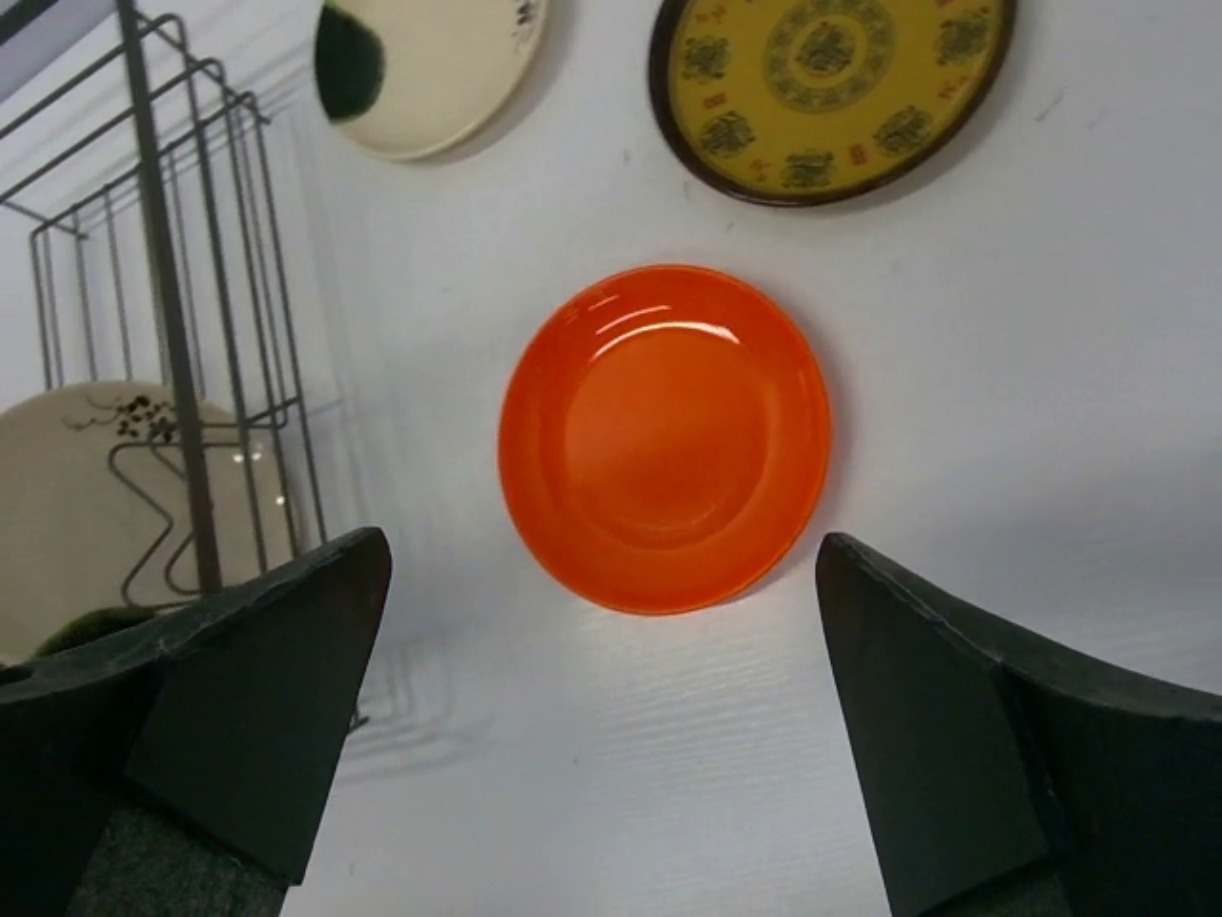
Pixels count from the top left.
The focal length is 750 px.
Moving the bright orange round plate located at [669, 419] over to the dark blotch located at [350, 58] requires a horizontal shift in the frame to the left.
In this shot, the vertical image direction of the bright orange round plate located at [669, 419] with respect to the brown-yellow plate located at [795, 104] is down.
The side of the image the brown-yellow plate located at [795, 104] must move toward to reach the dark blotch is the left.
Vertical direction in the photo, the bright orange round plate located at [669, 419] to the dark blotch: up.
